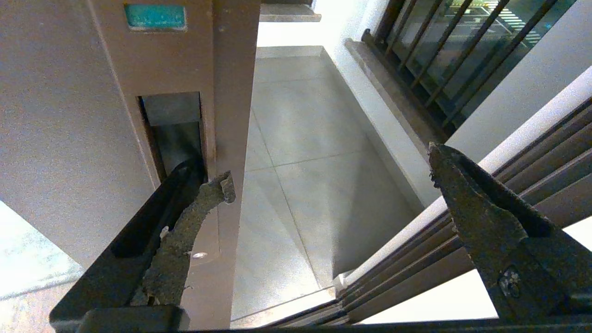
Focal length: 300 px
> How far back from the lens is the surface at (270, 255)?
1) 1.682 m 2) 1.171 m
2
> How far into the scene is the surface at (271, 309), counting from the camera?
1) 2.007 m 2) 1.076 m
2
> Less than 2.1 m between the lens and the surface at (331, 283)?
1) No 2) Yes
2
